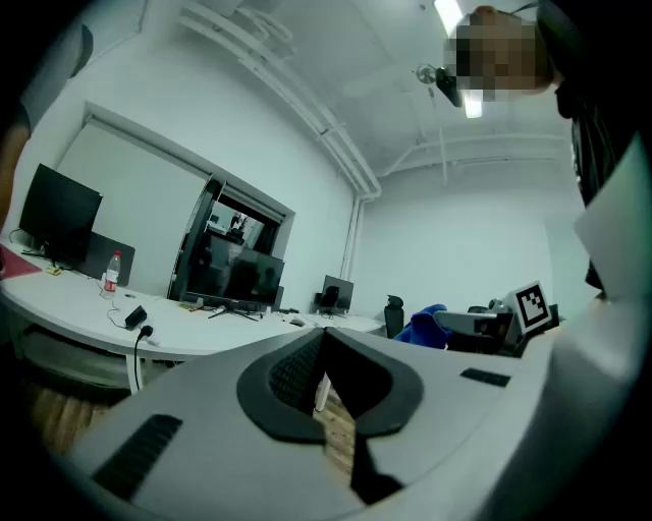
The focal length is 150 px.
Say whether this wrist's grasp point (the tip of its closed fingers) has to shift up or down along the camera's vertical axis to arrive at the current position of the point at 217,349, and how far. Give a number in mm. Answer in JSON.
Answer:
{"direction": "down", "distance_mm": 302}

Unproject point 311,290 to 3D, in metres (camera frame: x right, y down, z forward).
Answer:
(-0.148, 0.414, 1.770)

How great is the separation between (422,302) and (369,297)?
777mm

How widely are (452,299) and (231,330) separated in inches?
93.43

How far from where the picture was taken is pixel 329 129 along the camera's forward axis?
1458 mm

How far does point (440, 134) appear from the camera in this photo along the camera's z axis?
120.9cm

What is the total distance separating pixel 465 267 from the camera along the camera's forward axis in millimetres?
1623

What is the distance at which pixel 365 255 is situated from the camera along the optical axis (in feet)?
8.168

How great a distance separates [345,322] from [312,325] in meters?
0.556

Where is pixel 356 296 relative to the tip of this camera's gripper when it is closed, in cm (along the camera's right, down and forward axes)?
(51.0, 61.0, 227.6)

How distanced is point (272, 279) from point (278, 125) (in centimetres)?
160.3

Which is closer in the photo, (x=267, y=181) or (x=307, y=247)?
(x=267, y=181)

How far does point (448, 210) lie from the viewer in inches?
75.09

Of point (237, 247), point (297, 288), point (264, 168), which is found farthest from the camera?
point (297, 288)

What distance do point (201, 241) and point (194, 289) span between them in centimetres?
27.1

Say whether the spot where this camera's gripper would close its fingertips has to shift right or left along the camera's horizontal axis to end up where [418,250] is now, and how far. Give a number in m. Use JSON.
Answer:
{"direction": "right", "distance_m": 1.379}

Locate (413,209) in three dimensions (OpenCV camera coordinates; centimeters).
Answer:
(145.5, -75.8, 223.8)

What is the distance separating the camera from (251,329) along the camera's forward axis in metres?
0.773

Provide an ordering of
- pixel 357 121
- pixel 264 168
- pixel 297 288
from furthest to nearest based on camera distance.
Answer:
pixel 357 121 → pixel 297 288 → pixel 264 168

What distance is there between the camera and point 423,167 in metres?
2.298

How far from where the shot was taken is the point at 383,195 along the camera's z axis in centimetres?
259.7

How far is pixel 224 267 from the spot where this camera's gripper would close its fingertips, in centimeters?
93.8

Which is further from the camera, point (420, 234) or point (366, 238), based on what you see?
point (366, 238)

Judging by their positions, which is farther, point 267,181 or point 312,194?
point 312,194

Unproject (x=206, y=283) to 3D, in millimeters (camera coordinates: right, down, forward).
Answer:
(-673, 161, 746)

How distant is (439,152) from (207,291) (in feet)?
10.880

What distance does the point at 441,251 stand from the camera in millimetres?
1855
